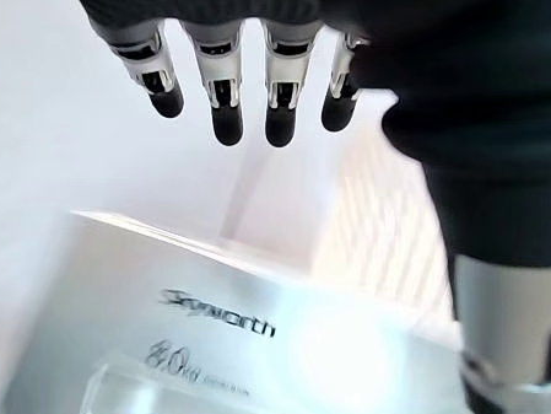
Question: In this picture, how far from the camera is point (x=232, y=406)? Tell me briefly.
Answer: From where the picture was taken, point (x=232, y=406) is about 0.204 meters away.

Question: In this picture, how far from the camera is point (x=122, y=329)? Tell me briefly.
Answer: From where the picture was taken, point (x=122, y=329) is about 0.216 meters away.

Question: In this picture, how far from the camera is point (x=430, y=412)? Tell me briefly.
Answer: From where the picture was taken, point (x=430, y=412) is about 0.200 meters away.

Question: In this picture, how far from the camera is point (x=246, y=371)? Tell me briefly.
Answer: From where the picture was taken, point (x=246, y=371) is about 0.207 meters away.

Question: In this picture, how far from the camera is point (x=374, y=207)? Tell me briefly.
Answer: From where the picture was taken, point (x=374, y=207) is about 0.305 meters away.

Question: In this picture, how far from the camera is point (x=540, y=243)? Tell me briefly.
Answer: From where the picture was taken, point (x=540, y=243) is about 0.062 meters away.

